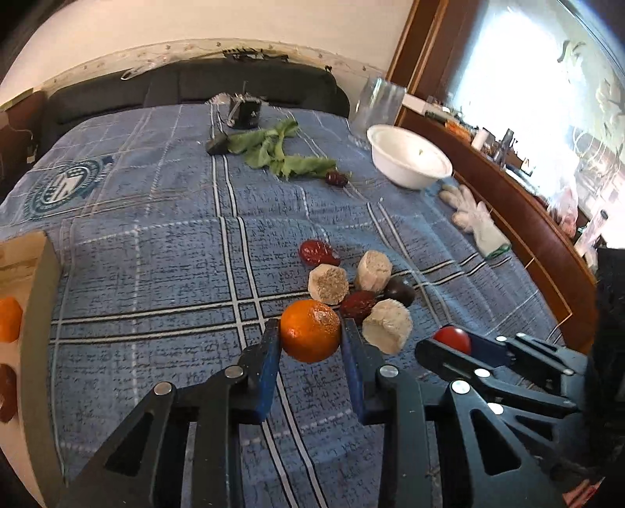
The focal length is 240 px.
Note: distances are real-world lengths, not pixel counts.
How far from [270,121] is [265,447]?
47.7 cm

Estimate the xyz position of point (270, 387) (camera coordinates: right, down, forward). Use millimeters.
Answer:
(-15, 46, 80)

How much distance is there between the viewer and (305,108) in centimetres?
104.7

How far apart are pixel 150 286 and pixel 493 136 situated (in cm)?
103.2

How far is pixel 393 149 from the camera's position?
37.2 centimetres

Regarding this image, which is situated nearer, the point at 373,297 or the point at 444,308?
the point at 373,297

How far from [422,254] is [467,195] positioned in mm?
236

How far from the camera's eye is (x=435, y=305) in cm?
19.2

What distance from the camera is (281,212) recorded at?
220 millimetres

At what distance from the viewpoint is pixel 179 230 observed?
0.159 meters

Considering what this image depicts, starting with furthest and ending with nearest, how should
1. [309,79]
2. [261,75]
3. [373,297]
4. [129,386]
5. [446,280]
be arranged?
[309,79] → [261,75] → [446,280] → [373,297] → [129,386]

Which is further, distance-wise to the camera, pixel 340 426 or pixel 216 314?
pixel 216 314

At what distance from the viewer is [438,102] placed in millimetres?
807

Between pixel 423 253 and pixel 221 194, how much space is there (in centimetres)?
20.9

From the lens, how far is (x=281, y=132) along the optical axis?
351 millimetres

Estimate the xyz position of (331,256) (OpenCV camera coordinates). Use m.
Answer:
(0.015, -0.005, 0.181)

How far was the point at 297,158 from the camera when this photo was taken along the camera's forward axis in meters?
0.274
